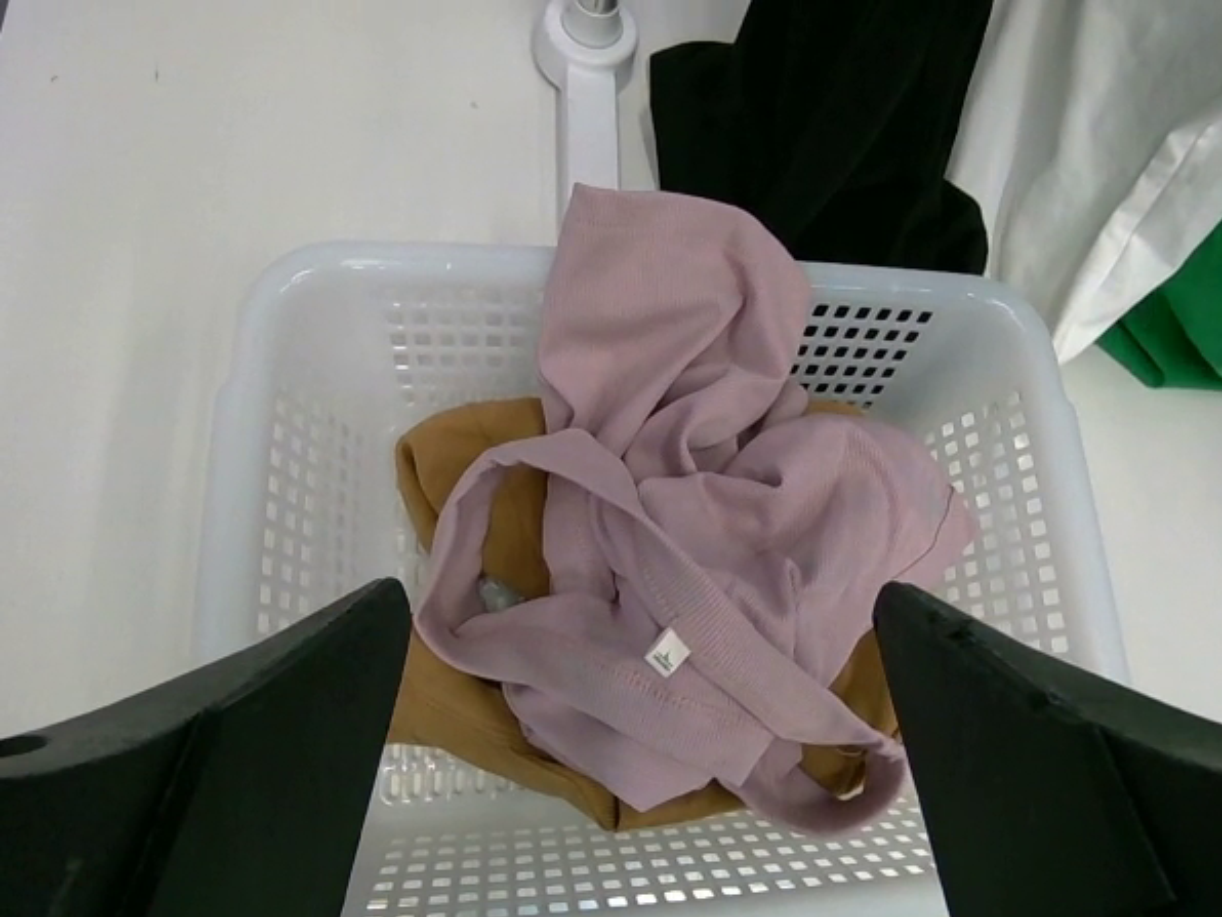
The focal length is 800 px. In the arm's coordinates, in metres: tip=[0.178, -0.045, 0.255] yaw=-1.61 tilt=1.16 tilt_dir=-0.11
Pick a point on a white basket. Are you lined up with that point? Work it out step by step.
White basket: pixel (480, 876)
Going straight down, the gripper lands at: (575, 670)
Offset right in the image ~ -0.030 m
Offset up in the image ~ -0.076 m
Image right, in the arm's axes = (cos(yaw), sin(yaw)) = (cos(-1.61), sin(-1.61)) = (-0.039, -0.999)
Image up, in the arm's axes = (-sin(yaw), cos(yaw)) = (0.999, -0.039)
Move = offset right * image right + offset up * image up = -0.030 * (-0.039, -0.999) + (-0.076) * (0.999, -0.039) = (-0.075, 0.033) m
Goal = tip + move = (0.178, -0.045) + (-0.075, 0.033) = (0.103, -0.012) m
Length of the move = sqrt((-0.075)**2 + 0.033**2) = 0.082 m
Lined up (within 0.02 m)? 0.082 >= 0.02, so no
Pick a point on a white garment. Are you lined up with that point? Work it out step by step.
White garment: pixel (1122, 122)
Going straight down, the gripper lands at: (575, 670)
Offset right in the image ~ 0.271 m
Offset up in the image ~ 0.287 m
Image right, in the arm's axes = (cos(yaw), sin(yaw)) = (cos(-1.61), sin(-1.61)) = (-0.039, -0.999)
Image up, in the arm's axes = (-sin(yaw), cos(yaw)) = (0.999, -0.039)
Move = offset right * image right + offset up * image up = 0.271 * (-0.039, -0.999) + 0.287 * (0.999, -0.039) = (0.276, -0.282) m
Goal = tip + move = (0.178, -0.045) + (0.276, -0.282) = (0.454, -0.327) m
Length of the move = sqrt(0.276**2 + (-0.282)**2) = 0.395 m
Lined up (within 0.02 m)? 0.395 >= 0.02, so no
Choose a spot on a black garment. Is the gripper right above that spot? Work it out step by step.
Black garment: pixel (812, 124)
Going straight down, the gripper lands at: (575, 670)
Offset right in the image ~ 0.099 m
Offset up in the image ~ 0.255 m
Image right, in the arm's axes = (cos(yaw), sin(yaw)) = (cos(-1.61), sin(-1.61)) = (-0.039, -0.999)
Image up, in the arm's axes = (-sin(yaw), cos(yaw)) = (0.999, -0.039)
Move = offset right * image right + offset up * image up = 0.099 * (-0.039, -0.999) + 0.255 * (0.999, -0.039) = (0.251, -0.109) m
Goal = tip + move = (0.178, -0.045) + (0.251, -0.109) = (0.429, -0.154) m
Length of the move = sqrt(0.251**2 + (-0.109)**2) = 0.274 m
Lined up (within 0.02 m)? 0.274 >= 0.02, so no
